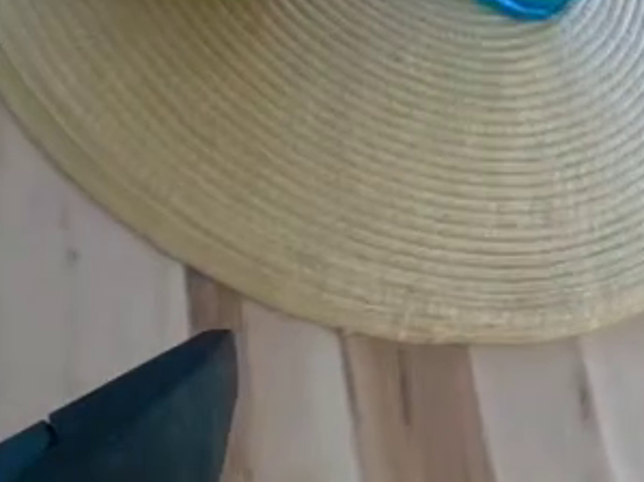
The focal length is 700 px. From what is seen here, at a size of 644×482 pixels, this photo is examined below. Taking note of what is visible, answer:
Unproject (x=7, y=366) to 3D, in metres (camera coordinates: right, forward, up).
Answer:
(-0.085, 0.199, -0.034)

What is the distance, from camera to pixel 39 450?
2.77 inches

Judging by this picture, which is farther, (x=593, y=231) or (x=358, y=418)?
(x=593, y=231)

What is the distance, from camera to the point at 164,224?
0.220m

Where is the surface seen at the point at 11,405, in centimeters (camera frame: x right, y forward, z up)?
(-8.3, 19.6, -4.4)

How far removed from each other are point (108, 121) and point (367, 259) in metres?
0.093

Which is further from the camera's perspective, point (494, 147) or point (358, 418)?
point (494, 147)

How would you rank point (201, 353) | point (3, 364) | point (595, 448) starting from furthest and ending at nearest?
point (595, 448)
point (3, 364)
point (201, 353)

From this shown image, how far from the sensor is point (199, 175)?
227 millimetres

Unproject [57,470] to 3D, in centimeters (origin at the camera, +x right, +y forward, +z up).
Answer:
(-2.4, 6.6, -2.1)

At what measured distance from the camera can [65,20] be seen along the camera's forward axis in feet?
0.763

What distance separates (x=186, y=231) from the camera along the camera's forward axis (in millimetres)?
221

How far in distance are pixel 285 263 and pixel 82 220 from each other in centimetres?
6.2

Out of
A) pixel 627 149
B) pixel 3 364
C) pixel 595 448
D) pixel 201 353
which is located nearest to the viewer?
pixel 201 353

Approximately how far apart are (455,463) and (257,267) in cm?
8.9

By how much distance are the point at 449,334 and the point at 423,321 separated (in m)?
0.010

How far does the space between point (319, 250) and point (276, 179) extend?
0.091 feet

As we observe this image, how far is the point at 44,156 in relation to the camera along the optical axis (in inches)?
8.58

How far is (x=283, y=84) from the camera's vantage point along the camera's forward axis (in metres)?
0.245

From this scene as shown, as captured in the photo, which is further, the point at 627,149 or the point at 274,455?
the point at 627,149

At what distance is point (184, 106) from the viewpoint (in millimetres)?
233

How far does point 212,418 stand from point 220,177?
141 millimetres

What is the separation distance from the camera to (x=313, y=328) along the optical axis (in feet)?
0.727
